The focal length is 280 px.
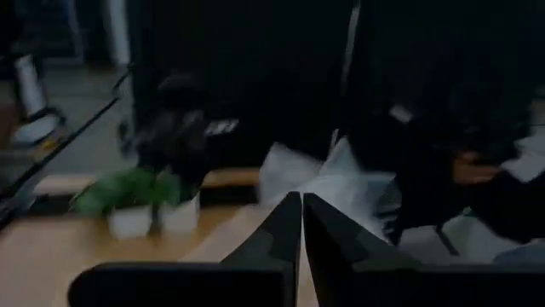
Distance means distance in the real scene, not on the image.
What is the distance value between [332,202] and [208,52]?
43.9 centimetres

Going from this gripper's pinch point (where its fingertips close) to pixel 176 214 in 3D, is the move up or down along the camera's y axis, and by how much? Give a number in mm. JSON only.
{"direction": "down", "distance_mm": 96}

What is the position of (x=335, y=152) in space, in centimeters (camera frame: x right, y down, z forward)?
(14.3, -0.9, 65.4)

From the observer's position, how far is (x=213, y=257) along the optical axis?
516mm

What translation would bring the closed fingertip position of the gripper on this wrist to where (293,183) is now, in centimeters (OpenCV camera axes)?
(3.3, 4.5, 52.9)

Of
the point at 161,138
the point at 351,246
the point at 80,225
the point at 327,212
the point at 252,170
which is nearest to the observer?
the point at 351,246

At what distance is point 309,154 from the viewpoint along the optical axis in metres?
0.756

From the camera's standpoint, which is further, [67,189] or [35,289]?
[67,189]

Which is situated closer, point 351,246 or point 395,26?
point 351,246

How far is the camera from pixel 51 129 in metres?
2.511

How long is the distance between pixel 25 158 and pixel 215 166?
91.66 inches

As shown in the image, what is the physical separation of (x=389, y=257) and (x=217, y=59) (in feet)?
2.168

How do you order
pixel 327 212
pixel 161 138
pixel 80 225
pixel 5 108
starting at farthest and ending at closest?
pixel 5 108 > pixel 80 225 > pixel 161 138 > pixel 327 212

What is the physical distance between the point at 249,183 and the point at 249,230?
163 mm

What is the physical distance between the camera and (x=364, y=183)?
587 millimetres

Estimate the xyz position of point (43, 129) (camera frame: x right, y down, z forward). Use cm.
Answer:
(-208.2, -24.1, 245.7)

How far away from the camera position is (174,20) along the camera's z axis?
60.6 centimetres

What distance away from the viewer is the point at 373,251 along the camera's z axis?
0.200ft

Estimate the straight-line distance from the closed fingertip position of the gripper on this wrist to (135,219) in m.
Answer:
0.508

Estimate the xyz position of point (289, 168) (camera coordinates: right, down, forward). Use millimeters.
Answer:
(36, 30, 661)

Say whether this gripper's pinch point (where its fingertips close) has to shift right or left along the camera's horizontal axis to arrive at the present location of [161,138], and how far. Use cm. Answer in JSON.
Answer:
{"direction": "left", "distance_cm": 18.0}

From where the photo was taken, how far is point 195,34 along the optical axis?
0.622 metres

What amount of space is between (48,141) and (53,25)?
1808mm

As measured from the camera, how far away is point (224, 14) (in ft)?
2.016

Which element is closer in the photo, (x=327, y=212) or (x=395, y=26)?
(x=327, y=212)

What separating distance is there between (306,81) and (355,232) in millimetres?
657

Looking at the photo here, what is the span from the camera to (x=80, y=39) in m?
3.425
